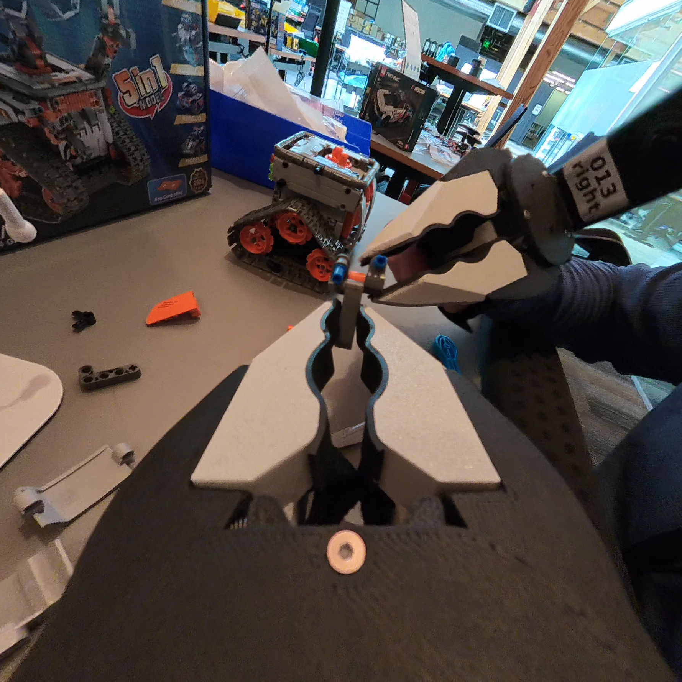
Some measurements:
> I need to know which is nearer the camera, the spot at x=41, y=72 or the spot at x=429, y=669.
the spot at x=429, y=669
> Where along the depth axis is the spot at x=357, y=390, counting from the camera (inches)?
10.5 inches
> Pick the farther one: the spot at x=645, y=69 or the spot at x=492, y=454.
the spot at x=645, y=69
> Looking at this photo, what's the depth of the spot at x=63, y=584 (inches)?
5.2 inches
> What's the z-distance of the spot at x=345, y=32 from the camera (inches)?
179.8 inches
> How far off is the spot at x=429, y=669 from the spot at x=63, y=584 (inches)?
6.7 inches
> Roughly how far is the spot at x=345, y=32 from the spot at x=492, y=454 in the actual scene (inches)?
254.5 inches
